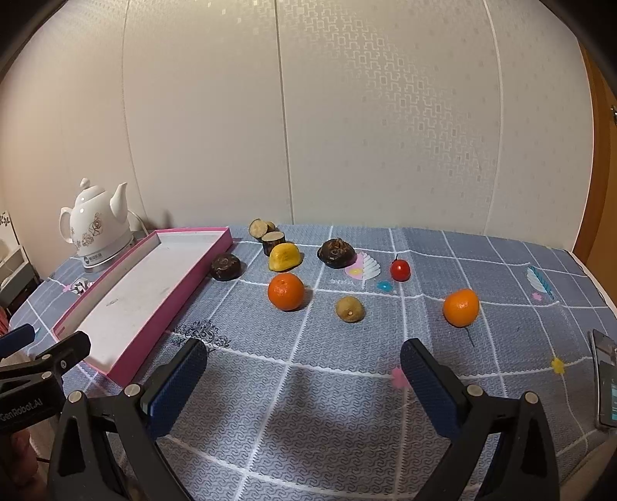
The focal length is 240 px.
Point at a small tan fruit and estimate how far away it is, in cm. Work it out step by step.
Position in the image: (350, 310)
Edge pixels: (335, 309), (364, 309)
Span in pixels = 364 - 335 = 29 px
Real span ≈ 2.9 cm
Distance = focal length × real span / span in pixels = 240 × 2.9 / 29 = 24.0 cm
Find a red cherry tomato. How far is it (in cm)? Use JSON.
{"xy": [399, 268], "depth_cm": 27.9}
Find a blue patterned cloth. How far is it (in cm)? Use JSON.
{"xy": [294, 413], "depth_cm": 16.1}
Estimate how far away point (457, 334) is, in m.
0.20
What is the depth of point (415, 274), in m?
0.29
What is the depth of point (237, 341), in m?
0.22
